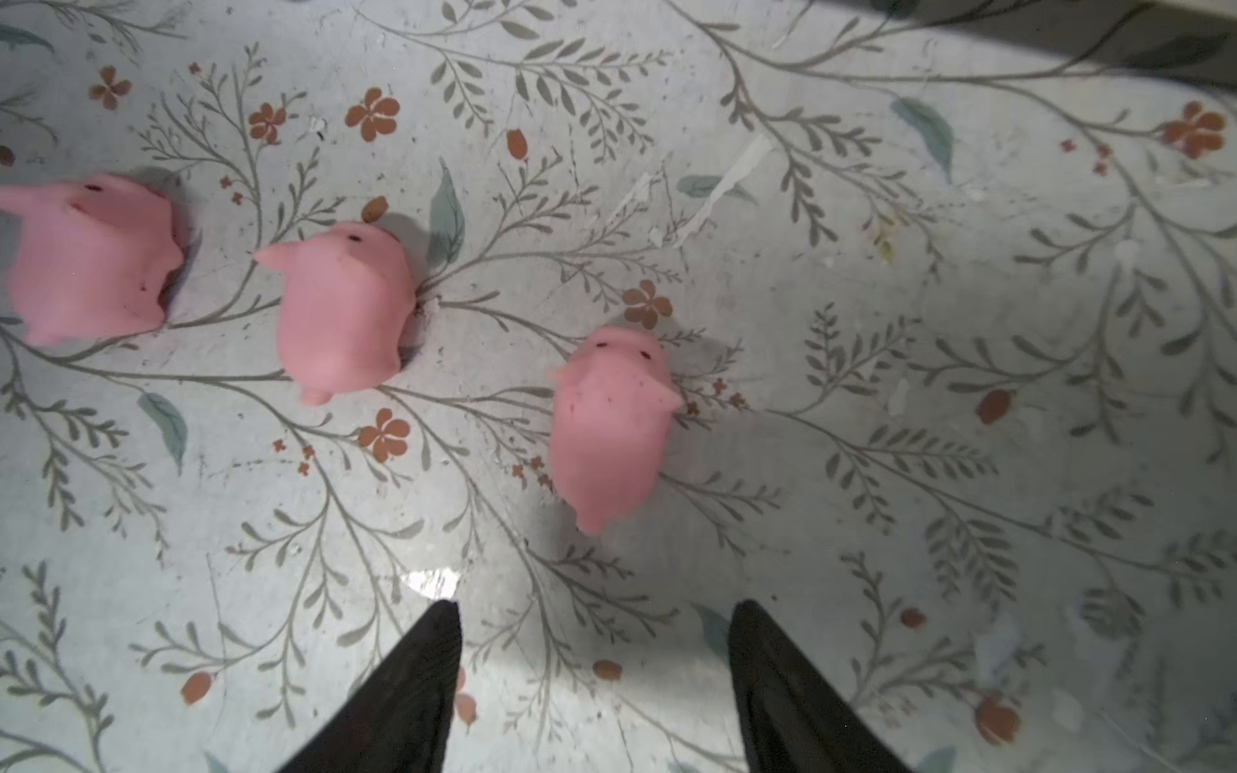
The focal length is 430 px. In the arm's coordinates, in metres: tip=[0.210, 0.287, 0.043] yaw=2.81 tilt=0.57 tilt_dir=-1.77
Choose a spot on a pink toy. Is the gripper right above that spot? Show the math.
Pink toy: at (616, 400)
Going straight down, the gripper lands at: (601, 572)
Error right in the picture ≈ 0.006 m
Error up in the picture ≈ 0.045 m
Picture right, in the arm's axes = (cos(yaw), sin(yaw)) = (cos(2.81), sin(2.81)) = (-0.946, 0.326)
Picture up, in the arm's axes = (-sin(yaw), cos(yaw)) = (-0.326, -0.946)
Move = error right × picture right + error up × picture up = 0.006 × (-0.946, 0.326) + 0.045 × (-0.326, -0.946) = (-0.020, -0.041) m
New position = tip + move = (0.210, 0.287) + (-0.020, -0.041) = (0.190, 0.246) m
Distance to move = √((-0.020)² + (-0.041)²) = 0.046 m
Lined up (within 0.02 m)? 0.046 ≥ 0.02, so no
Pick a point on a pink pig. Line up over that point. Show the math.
Pink pig: at (350, 285)
Going straight down, the gripper lands at: (601, 572)
Error right in the picture ≈ -0.062 m
Error up in the picture ≈ 0.073 m
Picture right, in the arm's axes = (cos(yaw), sin(yaw)) = (cos(2.81), sin(2.81)) = (-0.946, 0.326)
Picture up, in the arm's axes = (-sin(yaw), cos(yaw)) = (-0.326, -0.946)
Move = error right × picture right + error up × picture up = -0.062 × (-0.946, 0.326) + 0.073 × (-0.326, -0.946) = (0.035, -0.089) m
New position = tip + move = (0.210, 0.287) + (0.035, -0.089) = (0.245, 0.198) m
Distance to move = √(0.035² + (-0.089)²) = 0.096 m
Lined up before moving (within 0.02 m)? 0.096 ≥ 0.02, so no
